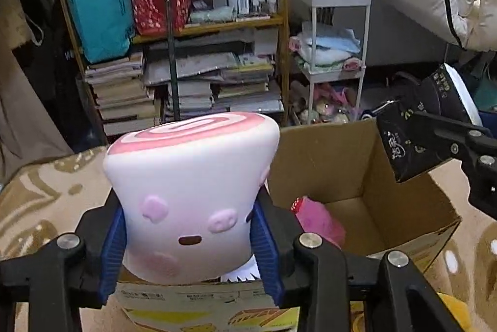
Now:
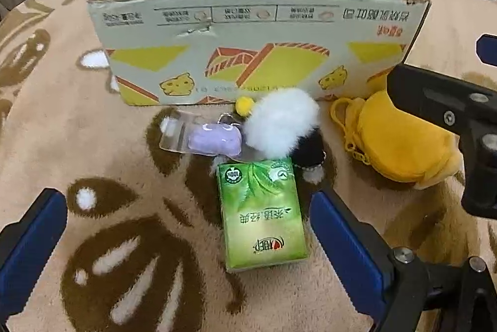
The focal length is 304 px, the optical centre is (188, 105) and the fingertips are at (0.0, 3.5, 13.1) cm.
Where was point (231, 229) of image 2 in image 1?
out of view
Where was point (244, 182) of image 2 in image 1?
out of view
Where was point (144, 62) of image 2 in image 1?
[165, 318]
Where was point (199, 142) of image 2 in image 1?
out of view
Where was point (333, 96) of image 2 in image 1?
[356, 313]
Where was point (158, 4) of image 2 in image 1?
[182, 290]
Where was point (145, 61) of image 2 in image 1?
[165, 317]
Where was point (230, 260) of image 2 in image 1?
out of view
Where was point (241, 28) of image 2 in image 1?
[268, 299]
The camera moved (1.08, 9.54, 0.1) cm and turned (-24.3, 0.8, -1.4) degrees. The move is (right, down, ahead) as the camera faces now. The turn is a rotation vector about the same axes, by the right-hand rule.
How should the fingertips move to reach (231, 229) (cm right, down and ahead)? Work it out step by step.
Match in image 1: out of view, so can't triangulate
Depth ≈ 18.1 cm
Right of the camera ≈ 2.7 cm
Down from the camera ≈ 7.9 cm
From the fingertips = (right, down, depth) - fingertips = (2.7, 7.9, 18.1) - (0.0, 3.5, 13.1) = (2.7, 4.4, 5.0) cm
Between the fingers? no
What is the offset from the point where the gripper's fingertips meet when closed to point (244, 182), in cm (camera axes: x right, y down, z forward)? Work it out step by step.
Match in image 1: out of view, so can't triangulate
Depth ≈ 19.7 cm
Right of the camera ≈ 3.8 cm
Down from the camera ≈ 5.2 cm
From the fingertips = (right, down, depth) - fingertips = (3.8, 5.2, 19.7) - (0.0, 3.5, 13.1) = (3.8, 1.7, 6.6) cm
Between the fingers? no
